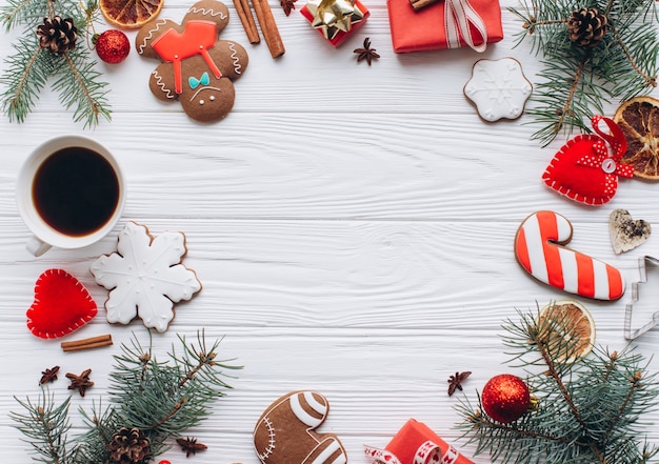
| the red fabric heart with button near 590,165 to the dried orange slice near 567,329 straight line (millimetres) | 139 |
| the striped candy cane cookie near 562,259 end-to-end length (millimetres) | 101 |
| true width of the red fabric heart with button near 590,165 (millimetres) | 59 |
